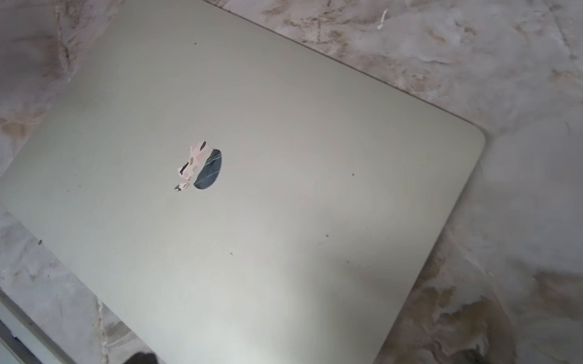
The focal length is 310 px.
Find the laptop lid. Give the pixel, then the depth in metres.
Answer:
[301, 184], 0.206 metres

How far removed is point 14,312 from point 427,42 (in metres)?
0.36

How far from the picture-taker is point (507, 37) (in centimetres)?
20.4

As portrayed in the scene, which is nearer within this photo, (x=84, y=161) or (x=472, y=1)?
(x=472, y=1)

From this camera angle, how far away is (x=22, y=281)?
249mm

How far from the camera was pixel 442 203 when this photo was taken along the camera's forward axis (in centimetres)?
17.9

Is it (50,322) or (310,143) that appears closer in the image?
(310,143)

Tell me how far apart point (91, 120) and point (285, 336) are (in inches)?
8.80

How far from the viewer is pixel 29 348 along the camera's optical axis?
0.23 meters

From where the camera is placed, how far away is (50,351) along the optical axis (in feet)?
0.75

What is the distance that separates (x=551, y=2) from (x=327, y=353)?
0.26 m

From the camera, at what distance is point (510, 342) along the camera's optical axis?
0.16 metres

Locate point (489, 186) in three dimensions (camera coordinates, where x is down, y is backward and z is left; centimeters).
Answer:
(0.3, -18.3, -12.1)

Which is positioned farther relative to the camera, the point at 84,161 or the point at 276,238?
the point at 84,161

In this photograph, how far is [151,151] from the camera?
24.1 cm

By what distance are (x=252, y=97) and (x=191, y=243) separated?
0.11 meters

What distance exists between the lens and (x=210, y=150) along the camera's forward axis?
0.752 ft

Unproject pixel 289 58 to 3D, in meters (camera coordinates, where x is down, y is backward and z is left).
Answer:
(-0.085, -0.233, 0.001)
